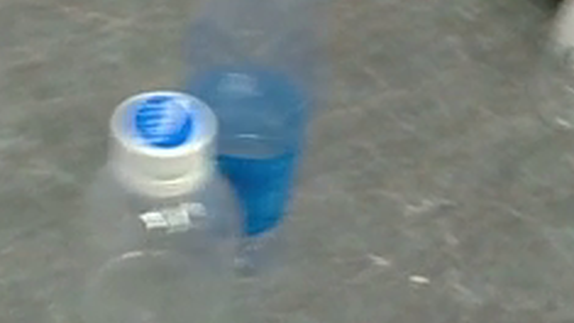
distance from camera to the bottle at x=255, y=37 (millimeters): 410
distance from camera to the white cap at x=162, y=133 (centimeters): 31.3
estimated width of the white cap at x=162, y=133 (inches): 1.3
